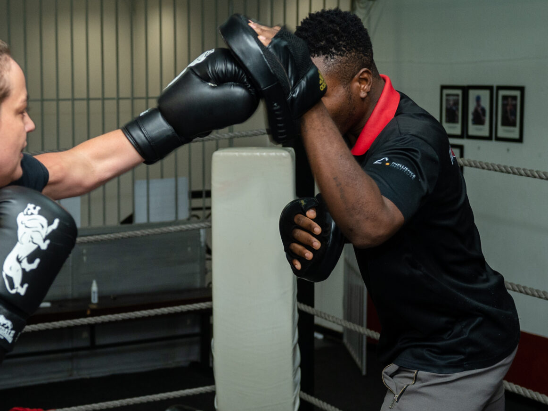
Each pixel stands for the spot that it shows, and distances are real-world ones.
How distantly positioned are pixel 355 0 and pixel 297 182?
2.86m

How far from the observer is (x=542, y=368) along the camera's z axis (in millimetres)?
4956

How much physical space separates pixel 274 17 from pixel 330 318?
3012 millimetres

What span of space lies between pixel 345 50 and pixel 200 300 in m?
3.31

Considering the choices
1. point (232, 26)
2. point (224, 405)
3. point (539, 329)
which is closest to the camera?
point (232, 26)

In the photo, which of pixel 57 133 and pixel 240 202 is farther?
pixel 57 133

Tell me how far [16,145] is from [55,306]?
3.60 metres

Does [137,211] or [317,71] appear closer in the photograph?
[317,71]

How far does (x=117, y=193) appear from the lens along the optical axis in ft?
18.5

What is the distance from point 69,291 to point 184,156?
4.28 feet

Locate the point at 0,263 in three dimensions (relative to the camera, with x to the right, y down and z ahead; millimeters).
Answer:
(-338, 71, 1192)

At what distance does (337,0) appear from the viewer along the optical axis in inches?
238

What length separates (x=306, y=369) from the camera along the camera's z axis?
143 inches

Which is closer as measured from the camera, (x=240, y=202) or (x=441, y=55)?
(x=240, y=202)

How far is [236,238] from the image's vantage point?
3.34 m

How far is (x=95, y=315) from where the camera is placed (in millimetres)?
4853

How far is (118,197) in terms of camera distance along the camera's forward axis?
5.51 meters

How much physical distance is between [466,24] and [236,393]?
9.29ft

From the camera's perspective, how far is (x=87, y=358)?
508cm

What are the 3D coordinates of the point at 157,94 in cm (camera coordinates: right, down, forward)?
(-69, -65, 586)

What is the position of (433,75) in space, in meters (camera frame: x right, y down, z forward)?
(0.85, -0.70, 5.59)

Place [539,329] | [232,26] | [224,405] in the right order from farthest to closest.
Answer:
[539,329]
[224,405]
[232,26]

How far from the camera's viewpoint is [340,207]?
5.42 ft
